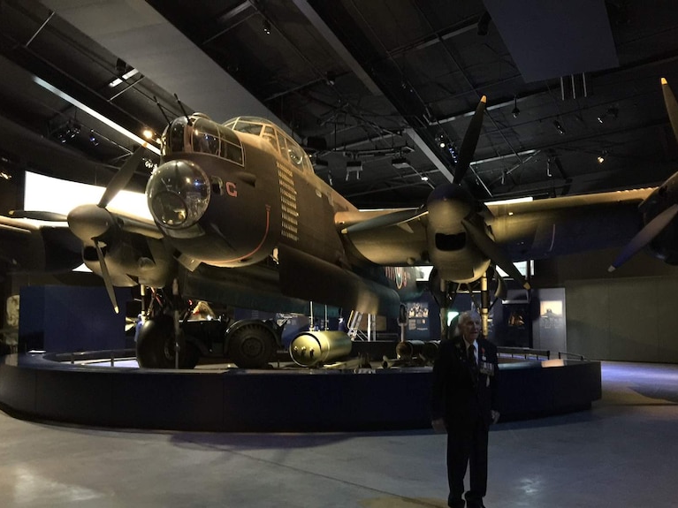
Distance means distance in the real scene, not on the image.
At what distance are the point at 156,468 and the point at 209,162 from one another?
430cm

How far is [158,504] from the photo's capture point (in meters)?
4.75

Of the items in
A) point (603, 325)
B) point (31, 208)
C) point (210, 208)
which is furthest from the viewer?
point (603, 325)

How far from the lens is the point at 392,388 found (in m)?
8.18

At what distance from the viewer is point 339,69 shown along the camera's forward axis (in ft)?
54.5

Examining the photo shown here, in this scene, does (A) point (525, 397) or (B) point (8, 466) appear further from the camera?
(A) point (525, 397)

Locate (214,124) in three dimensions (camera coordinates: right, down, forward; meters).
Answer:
(-1.96, -2.04, 8.30)

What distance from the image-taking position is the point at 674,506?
4.72m

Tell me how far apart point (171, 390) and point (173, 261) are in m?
3.53

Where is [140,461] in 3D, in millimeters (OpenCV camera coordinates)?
(-2362, 2466, 6280)

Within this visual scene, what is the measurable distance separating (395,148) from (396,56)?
6.34 metres

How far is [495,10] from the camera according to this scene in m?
12.1

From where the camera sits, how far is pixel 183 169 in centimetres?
756

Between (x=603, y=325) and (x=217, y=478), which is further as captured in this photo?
(x=603, y=325)

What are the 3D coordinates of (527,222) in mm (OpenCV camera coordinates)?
(3863, -653, 10806)

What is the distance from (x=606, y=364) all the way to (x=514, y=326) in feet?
18.2

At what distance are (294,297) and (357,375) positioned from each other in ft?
7.77

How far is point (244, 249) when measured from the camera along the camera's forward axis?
28.3 ft

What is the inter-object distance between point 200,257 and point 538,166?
70.9 feet

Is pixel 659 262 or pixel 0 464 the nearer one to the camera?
pixel 0 464

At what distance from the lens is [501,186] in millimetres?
29619

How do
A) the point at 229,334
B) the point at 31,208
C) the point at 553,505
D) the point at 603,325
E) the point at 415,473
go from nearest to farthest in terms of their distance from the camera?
the point at 553,505 → the point at 415,473 → the point at 229,334 → the point at 31,208 → the point at 603,325

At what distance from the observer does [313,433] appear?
7.98m
